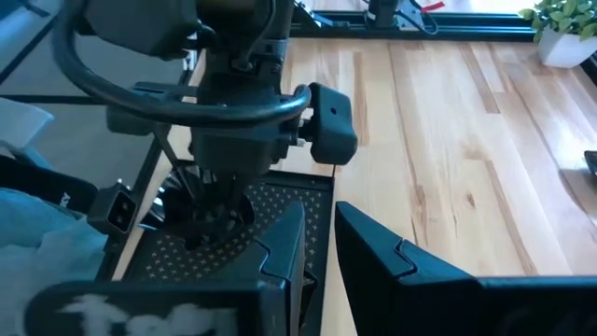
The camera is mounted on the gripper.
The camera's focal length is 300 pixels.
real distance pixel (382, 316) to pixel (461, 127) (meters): 0.49
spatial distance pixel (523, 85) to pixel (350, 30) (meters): 0.33
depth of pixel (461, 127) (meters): 0.48
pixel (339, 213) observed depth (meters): 0.10
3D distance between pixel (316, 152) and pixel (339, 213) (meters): 0.14
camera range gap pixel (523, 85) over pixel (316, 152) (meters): 0.29
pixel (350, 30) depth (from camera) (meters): 0.62
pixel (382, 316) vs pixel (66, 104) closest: pixel (382, 316)
